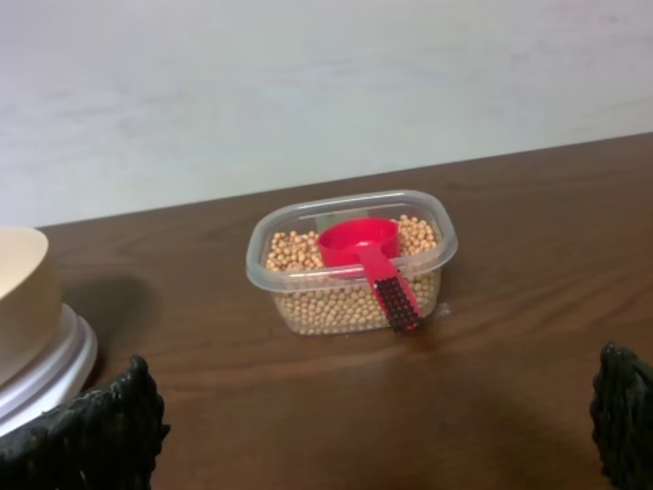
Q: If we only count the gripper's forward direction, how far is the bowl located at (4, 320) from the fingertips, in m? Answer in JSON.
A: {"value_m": 0.15}
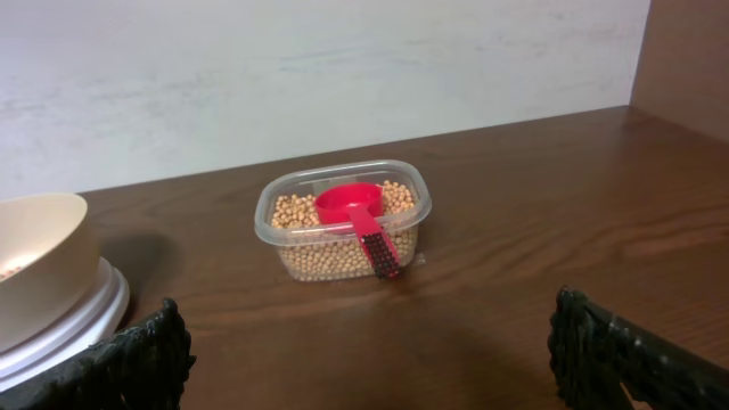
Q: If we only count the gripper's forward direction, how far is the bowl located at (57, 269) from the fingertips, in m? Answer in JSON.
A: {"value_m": 0.15}
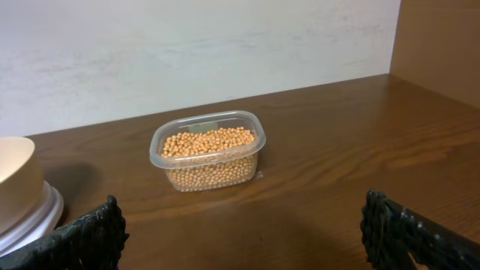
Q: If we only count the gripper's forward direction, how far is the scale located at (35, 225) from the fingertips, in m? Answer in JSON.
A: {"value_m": 0.15}
